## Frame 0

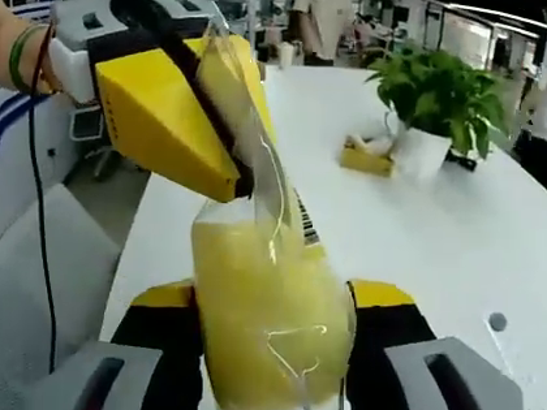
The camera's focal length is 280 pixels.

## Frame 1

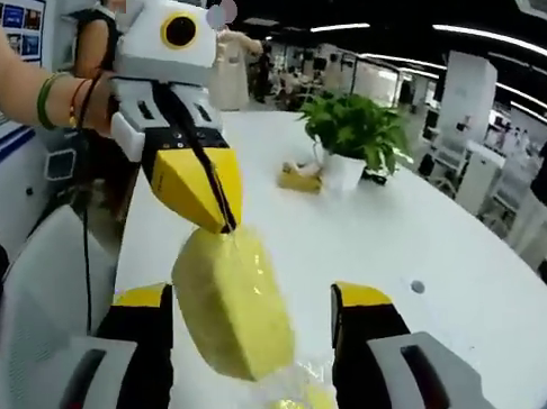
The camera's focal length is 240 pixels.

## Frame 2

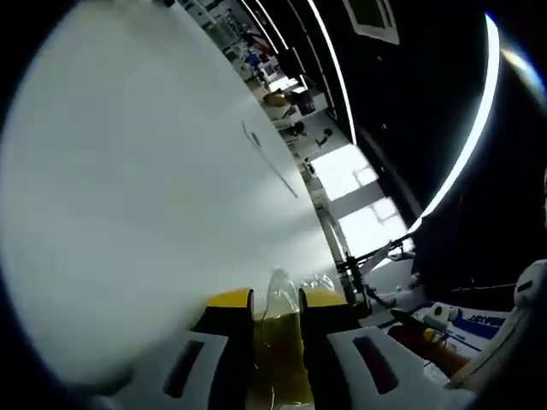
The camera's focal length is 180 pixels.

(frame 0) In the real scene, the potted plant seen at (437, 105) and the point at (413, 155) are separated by 15.5cm, point to point.
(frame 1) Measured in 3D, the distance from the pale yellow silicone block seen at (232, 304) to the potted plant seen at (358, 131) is 65.6cm.
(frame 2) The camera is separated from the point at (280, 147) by 78.0cm.
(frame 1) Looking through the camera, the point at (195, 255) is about 11.1cm away.
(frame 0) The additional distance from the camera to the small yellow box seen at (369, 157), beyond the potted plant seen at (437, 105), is 15.5cm.
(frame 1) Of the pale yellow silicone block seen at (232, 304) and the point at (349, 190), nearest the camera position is the pale yellow silicone block seen at (232, 304).
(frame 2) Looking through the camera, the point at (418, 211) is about 331.3cm away.
